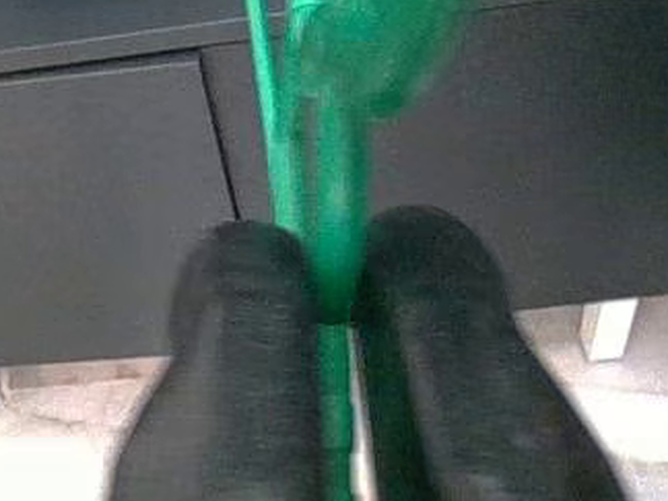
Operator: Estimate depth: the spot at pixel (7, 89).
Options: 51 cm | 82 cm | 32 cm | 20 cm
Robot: 51 cm
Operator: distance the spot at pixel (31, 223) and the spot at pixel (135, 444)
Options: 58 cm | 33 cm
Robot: 58 cm
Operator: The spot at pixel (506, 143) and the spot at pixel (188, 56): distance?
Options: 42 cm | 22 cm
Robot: 22 cm
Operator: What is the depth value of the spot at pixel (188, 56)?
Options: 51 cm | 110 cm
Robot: 51 cm
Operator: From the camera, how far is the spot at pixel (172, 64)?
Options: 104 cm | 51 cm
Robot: 51 cm
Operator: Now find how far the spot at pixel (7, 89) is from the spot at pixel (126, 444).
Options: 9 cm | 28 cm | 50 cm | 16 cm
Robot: 50 cm
